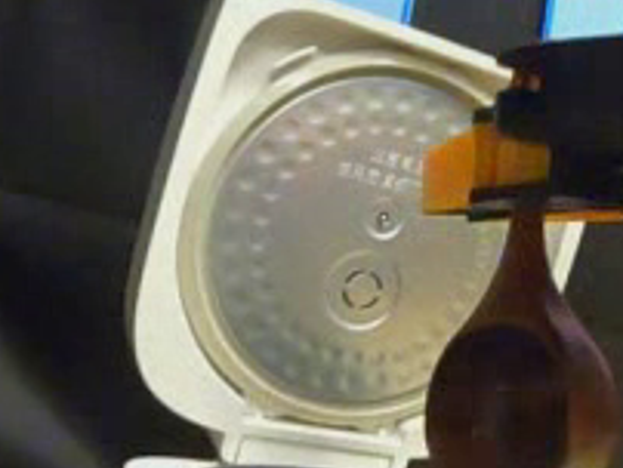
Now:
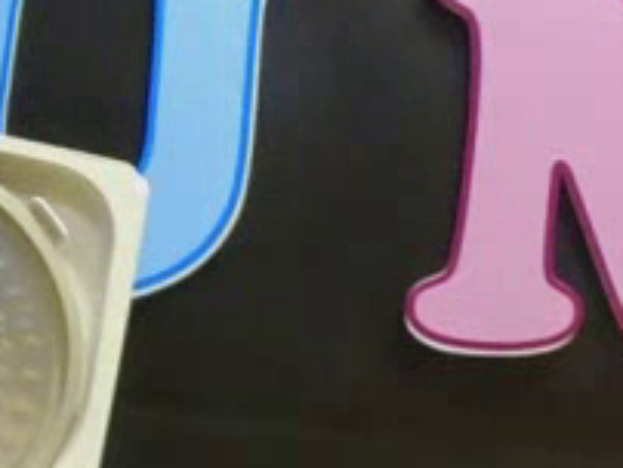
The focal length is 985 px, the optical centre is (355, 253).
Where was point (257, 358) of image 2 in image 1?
[610, 279]
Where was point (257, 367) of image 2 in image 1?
[609, 287]
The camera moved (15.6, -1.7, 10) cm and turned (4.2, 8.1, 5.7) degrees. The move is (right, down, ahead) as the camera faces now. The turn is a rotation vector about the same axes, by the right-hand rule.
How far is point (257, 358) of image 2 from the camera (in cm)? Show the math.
In image 1: (610, 279)
Lens distortion: too large to triangulate
Depth by eye ≈ 64.2 cm
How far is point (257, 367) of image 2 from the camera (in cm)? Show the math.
In image 1: (609, 287)
Lens distortion: too large to triangulate
Depth by eye ≈ 64.2 cm
